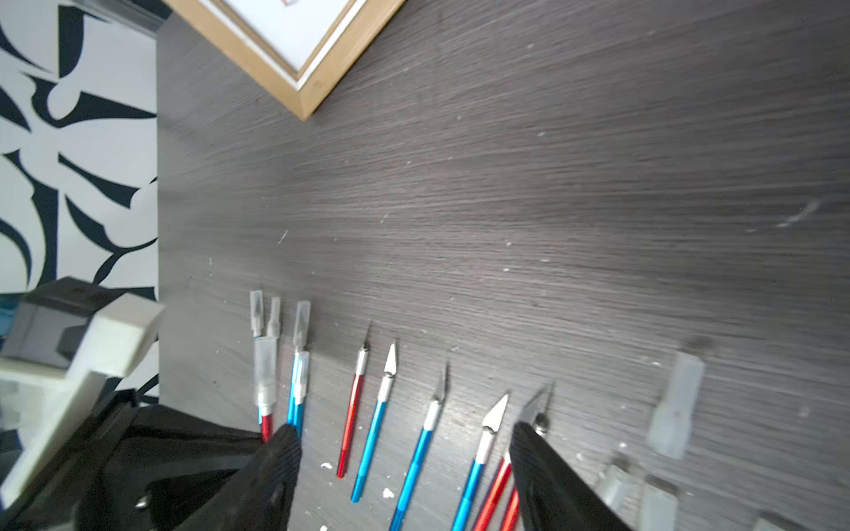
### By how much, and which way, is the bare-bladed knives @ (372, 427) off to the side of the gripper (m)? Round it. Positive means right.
-0.03

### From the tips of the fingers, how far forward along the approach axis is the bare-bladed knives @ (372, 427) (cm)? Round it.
10

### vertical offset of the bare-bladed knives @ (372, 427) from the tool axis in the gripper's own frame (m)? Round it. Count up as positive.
-0.12

